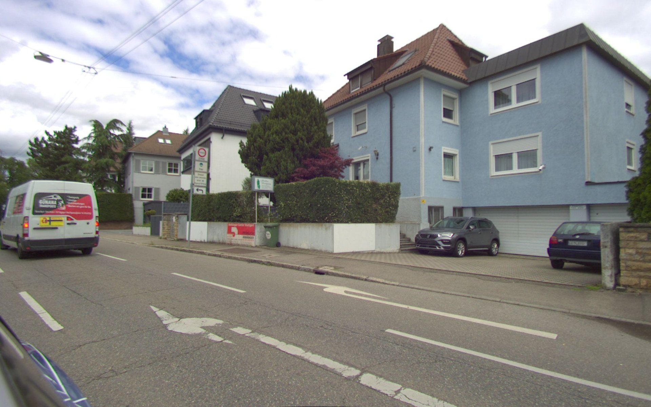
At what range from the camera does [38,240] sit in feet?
32.2

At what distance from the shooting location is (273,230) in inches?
525

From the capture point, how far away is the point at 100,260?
29.1ft

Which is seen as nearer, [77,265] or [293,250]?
[77,265]

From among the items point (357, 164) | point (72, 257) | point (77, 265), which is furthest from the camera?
point (357, 164)

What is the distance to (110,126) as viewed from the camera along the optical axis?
38.2m

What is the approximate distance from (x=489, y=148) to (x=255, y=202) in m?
10.8

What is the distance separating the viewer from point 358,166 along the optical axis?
1910 cm

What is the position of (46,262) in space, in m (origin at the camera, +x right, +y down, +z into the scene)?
(-6.88, 1.47, 8.51)

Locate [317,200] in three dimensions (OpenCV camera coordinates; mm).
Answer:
(-115, -80, 12408)

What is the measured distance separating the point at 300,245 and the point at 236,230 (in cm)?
358

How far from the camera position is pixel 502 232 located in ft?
49.6

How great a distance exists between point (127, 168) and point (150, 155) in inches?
155

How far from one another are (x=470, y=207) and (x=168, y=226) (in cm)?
1607

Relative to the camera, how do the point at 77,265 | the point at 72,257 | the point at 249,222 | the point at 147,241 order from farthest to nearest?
the point at 147,241 > the point at 249,222 > the point at 72,257 > the point at 77,265

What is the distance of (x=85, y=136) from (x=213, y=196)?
3269cm

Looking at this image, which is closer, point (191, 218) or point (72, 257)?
point (72, 257)

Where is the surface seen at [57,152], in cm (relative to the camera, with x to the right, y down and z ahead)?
(-3343, -619, 4298)

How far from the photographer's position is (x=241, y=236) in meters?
14.2

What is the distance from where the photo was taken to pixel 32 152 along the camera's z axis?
150ft

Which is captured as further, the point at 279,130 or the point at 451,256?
the point at 279,130

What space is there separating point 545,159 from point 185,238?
1592 cm

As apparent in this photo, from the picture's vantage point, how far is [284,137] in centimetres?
1494
